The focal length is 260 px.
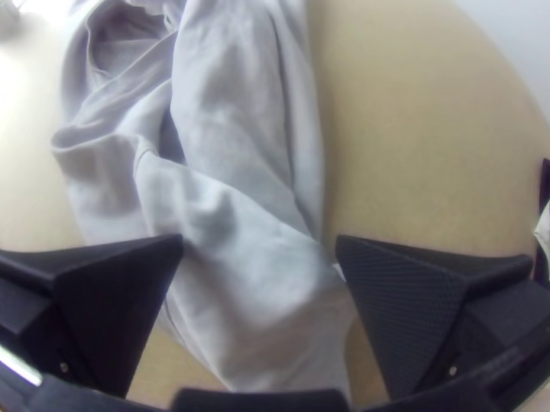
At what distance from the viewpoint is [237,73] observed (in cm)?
14.9

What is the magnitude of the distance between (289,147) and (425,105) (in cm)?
14.6

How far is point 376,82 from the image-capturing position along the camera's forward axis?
20.2cm

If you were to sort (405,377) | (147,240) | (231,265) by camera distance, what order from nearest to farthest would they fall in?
(405,377) → (147,240) → (231,265)

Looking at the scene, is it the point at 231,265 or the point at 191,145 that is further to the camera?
the point at 191,145

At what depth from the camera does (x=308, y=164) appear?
17.1cm

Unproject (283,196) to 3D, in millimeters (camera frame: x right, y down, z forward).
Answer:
(5, -5, 141)

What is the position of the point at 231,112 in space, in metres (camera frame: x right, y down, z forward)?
(-0.025, -0.055, 0.145)

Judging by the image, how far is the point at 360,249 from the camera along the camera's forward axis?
95 mm

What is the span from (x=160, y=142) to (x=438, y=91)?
0.845ft

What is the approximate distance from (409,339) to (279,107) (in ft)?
0.48

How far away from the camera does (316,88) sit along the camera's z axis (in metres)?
0.19

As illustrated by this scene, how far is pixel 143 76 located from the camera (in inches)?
6.43

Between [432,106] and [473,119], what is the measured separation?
63 millimetres

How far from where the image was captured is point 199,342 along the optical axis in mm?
108

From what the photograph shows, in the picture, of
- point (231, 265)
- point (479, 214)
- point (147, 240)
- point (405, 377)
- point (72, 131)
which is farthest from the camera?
point (479, 214)

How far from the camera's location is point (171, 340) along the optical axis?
148 mm

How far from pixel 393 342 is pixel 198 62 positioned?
17.7 centimetres

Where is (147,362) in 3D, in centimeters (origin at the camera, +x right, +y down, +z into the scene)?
(-8.6, 11.2, 14.3)

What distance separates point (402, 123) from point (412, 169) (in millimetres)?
42

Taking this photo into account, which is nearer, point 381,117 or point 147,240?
point 147,240

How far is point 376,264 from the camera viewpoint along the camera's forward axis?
0.274 feet

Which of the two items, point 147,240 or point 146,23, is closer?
point 147,240
